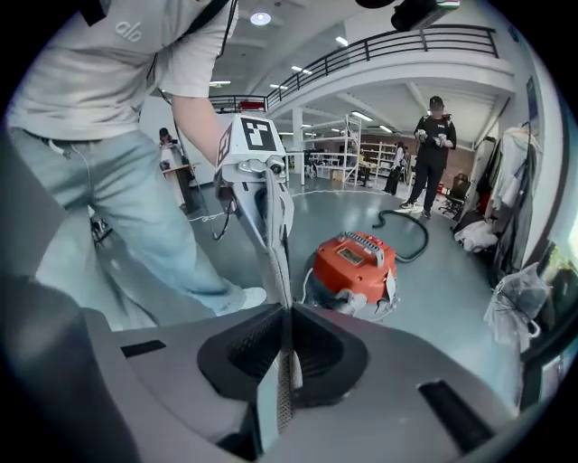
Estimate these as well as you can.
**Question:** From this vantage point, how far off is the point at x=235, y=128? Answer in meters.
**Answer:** 0.150 m.

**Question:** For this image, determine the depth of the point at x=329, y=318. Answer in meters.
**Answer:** 0.078 m.

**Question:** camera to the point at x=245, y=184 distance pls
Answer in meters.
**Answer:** 0.184 m.

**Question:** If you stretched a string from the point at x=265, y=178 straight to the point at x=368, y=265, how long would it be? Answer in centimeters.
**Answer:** 32.6 cm.

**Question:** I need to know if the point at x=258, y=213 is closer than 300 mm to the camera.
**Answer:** Yes.

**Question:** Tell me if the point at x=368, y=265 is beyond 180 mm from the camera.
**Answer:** Yes.

